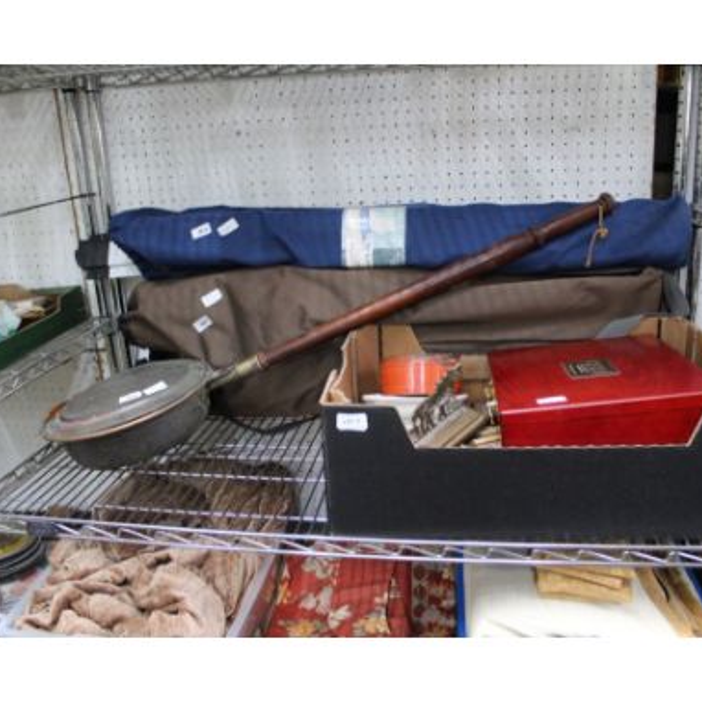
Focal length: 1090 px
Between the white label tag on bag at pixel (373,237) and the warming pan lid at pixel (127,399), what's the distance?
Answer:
395 millimetres.
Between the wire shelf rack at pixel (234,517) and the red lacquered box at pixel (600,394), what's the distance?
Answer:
497 millimetres.
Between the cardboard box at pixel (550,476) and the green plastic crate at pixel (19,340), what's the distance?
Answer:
766 millimetres.
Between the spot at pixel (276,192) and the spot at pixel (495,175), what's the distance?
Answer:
325 millimetres.
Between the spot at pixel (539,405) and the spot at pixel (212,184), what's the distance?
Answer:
671 millimetres.
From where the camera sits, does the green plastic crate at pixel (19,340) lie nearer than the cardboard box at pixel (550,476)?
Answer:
No.
